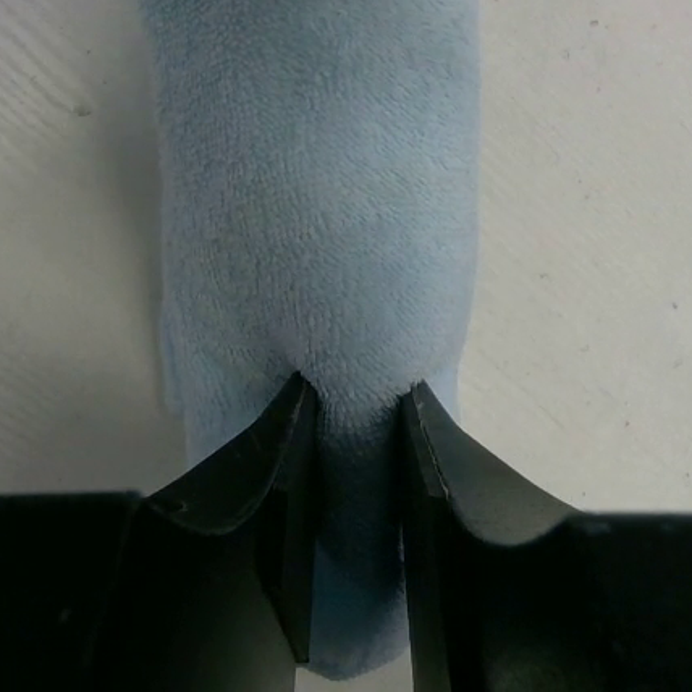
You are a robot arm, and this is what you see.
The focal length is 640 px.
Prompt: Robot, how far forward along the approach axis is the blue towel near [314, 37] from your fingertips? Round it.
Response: 0.05 metres

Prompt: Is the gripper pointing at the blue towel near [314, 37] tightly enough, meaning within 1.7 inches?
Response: no

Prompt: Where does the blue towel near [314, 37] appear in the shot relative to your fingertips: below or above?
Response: above

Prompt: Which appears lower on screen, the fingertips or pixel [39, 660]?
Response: pixel [39, 660]

